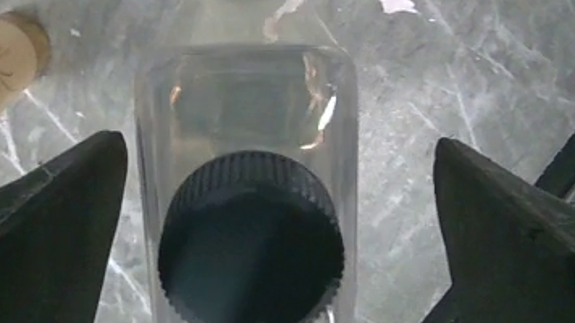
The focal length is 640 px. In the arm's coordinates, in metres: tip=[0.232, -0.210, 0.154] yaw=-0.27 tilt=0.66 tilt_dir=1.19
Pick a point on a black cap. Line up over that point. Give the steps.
Black cap: at (251, 241)
Where the gripper would land: (289, 148)
Offset right in the picture ≈ -0.009 m
Offset up in the picture ≈ 0.000 m
Picture right, in the arm's axes = (cos(yaw), sin(yaw)) = (cos(-0.27), sin(-0.27)) = (0.964, -0.267)
Picture up, in the arm's axes = (-sin(yaw), cos(yaw)) = (0.267, 0.964)
Move = offset right · picture right + offset up · picture up = -0.009 · (0.964, -0.267) + 0.000 · (0.267, 0.964) = (-0.009, 0.002) m
Target = tip + move = (0.232, -0.210) + (-0.009, 0.002) = (0.223, -0.208) m
Distance to move = √((-0.009)² + 0.002²) = 0.009 m
Lined up already (within 0.02 m)? 0.009 < 0.02, so yes
